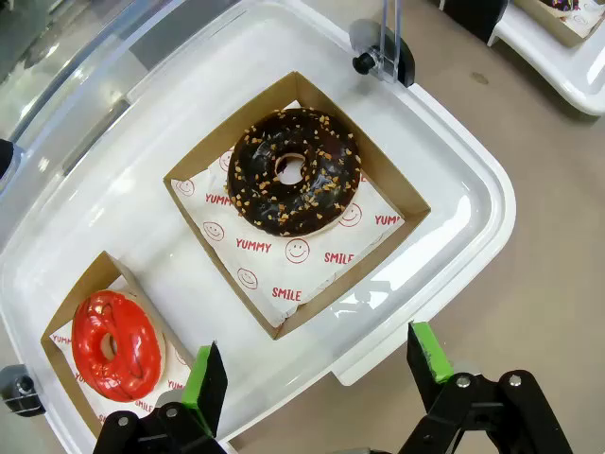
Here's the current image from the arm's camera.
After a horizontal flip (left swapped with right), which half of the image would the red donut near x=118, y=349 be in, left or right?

right

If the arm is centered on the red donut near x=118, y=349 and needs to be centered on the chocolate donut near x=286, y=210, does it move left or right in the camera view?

right

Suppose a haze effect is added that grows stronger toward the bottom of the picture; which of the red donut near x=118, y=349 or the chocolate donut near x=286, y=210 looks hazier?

the red donut

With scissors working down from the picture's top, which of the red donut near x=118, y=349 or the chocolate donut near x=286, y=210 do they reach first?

the chocolate donut

